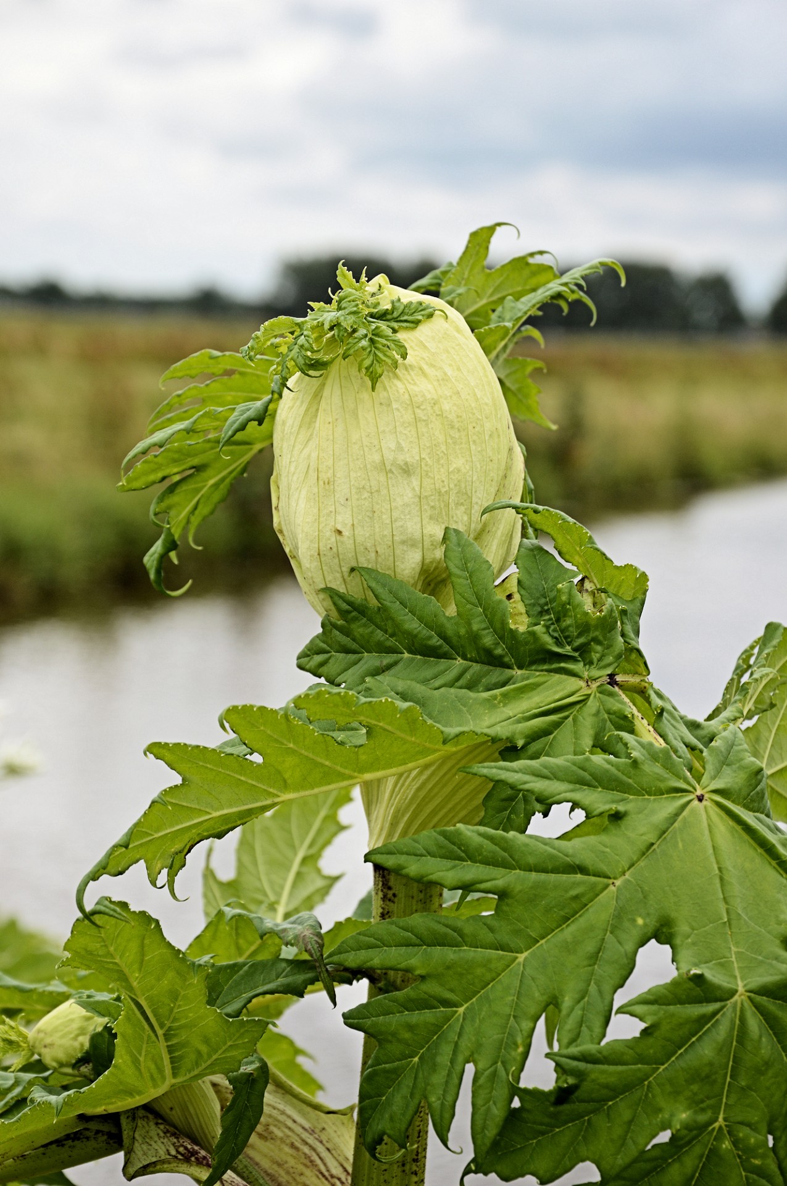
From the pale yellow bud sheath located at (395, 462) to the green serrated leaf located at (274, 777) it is 14.4 cm.
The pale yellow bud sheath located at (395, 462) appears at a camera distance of 70.1 cm.
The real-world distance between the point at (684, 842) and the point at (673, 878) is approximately 1.4 cm.
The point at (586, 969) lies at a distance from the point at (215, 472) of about 31.4 cm.
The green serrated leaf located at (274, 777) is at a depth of 64.4 cm.
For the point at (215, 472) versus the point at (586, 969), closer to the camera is the point at (586, 969).
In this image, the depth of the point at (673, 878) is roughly 61.5 cm.
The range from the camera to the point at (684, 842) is 62.0 cm.
